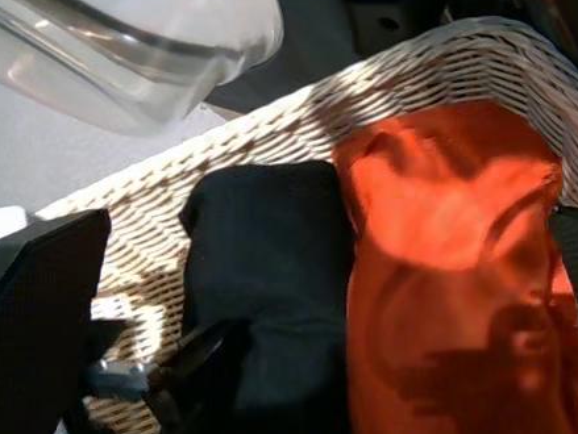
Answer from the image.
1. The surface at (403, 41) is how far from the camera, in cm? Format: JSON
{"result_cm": 23.9}
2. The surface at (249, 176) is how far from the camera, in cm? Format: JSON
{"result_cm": 25.1}
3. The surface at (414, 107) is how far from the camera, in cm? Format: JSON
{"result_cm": 25.1}
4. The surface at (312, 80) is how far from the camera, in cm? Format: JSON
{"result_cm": 30.7}
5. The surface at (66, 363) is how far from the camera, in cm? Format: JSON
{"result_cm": 8.8}
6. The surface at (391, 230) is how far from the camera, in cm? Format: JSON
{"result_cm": 22.7}
